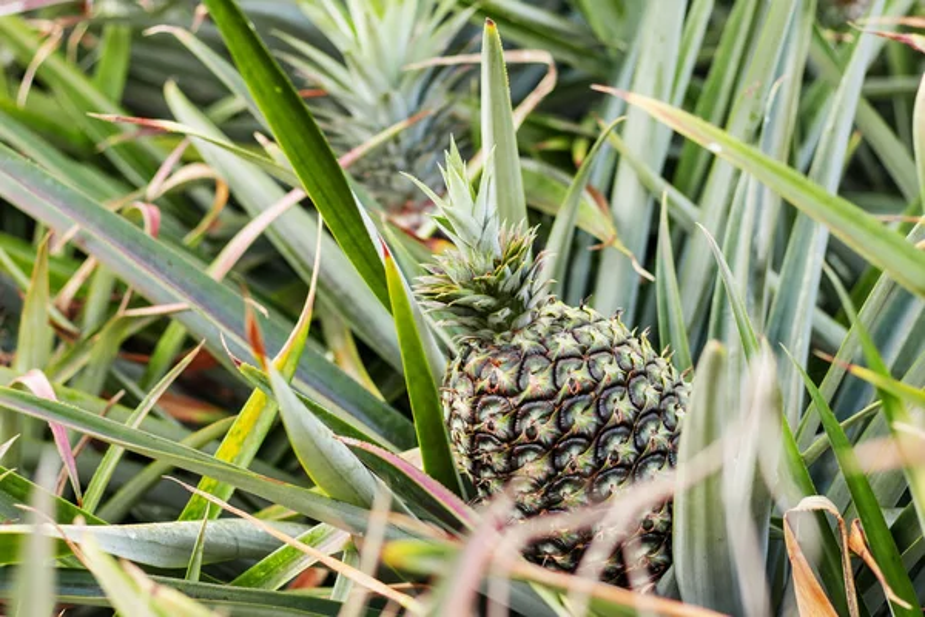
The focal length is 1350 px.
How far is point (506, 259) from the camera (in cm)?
72.0
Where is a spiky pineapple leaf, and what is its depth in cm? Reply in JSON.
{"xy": [420, 380], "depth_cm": 73.4}
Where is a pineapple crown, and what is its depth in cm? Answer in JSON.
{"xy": [480, 259], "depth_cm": 71.8}
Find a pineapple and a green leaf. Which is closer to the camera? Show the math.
Pineapple: pixel (546, 386), depth ≈ 71.4 cm
Green leaf: pixel (293, 232), depth ≈ 98.0 cm
Compare the depths: 71.4 < 98.0
Closer to the camera: pineapple
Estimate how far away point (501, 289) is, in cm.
72.7
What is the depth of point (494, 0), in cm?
111.0
